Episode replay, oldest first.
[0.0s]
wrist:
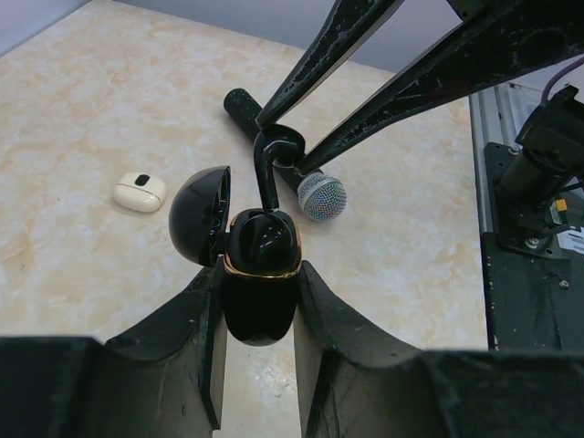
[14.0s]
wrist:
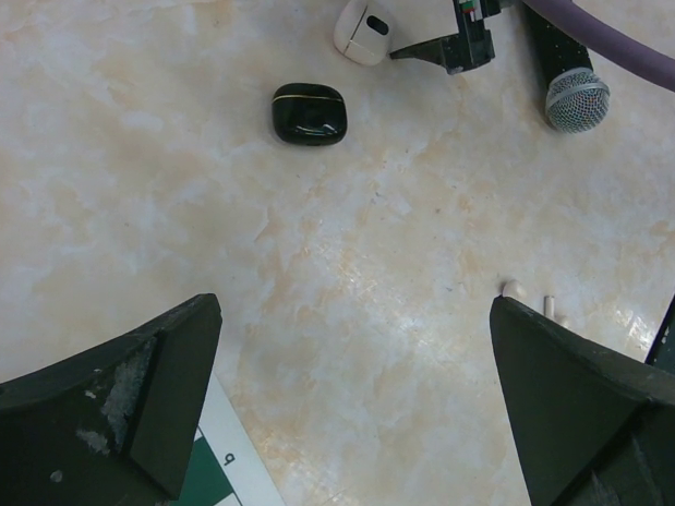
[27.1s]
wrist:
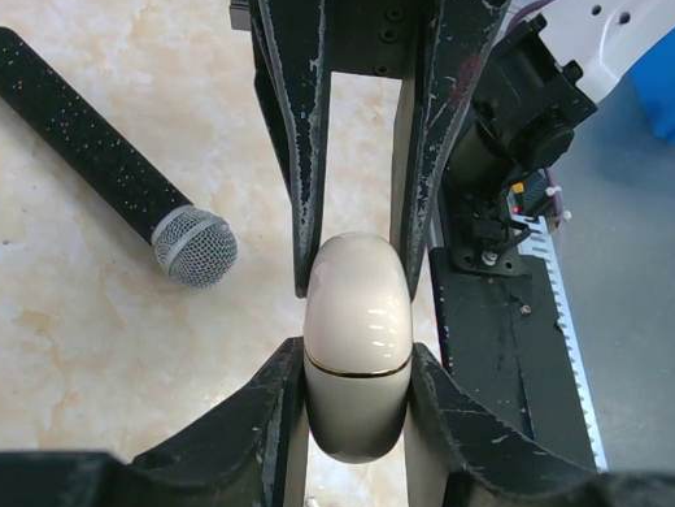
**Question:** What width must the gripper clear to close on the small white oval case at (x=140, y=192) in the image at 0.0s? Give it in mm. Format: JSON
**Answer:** {"value_mm": 53}

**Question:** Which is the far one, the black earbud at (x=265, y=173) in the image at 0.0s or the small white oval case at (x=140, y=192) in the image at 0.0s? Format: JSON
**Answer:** {"value": "small white oval case"}

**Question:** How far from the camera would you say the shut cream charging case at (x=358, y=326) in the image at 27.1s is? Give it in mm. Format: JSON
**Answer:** {"value_mm": 110}

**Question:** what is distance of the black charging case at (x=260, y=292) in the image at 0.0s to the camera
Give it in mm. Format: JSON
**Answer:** {"value_mm": 107}

